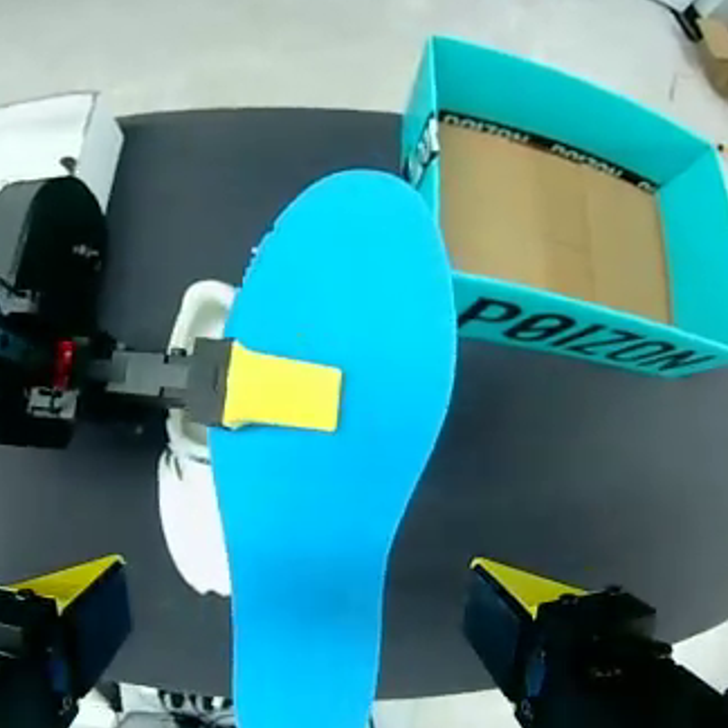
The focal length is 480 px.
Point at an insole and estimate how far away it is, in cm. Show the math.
Position in the image: (344, 290)
Opposite edges: (212, 454), (416, 484)
Apparent size = √((416 - 212)² + (484 - 454)²) = 206 px
True size ≈ 7.4 cm
Depth = focal length · true size / apparent size = 480 · 7.4 / 206 = 17.2 cm
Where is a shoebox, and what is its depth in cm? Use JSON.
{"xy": [583, 207], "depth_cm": 50.2}
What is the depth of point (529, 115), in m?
0.455
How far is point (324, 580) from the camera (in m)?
0.166
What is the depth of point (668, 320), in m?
0.491
